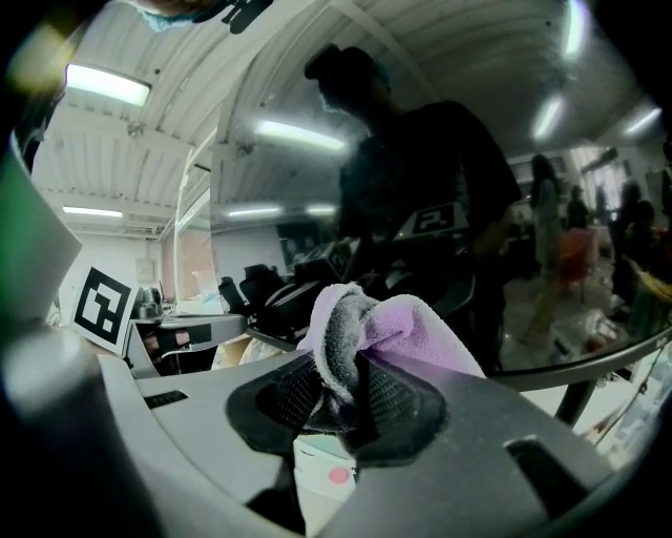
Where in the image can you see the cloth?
[395, 328]

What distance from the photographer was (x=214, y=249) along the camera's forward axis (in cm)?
31.0

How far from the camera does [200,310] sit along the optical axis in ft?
1.61

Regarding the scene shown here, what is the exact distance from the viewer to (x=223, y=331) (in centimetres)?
15.0

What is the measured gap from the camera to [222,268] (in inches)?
11.88

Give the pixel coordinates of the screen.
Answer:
(420,209)

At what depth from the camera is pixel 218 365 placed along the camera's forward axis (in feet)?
2.21

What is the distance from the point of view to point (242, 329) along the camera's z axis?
0.564 feet
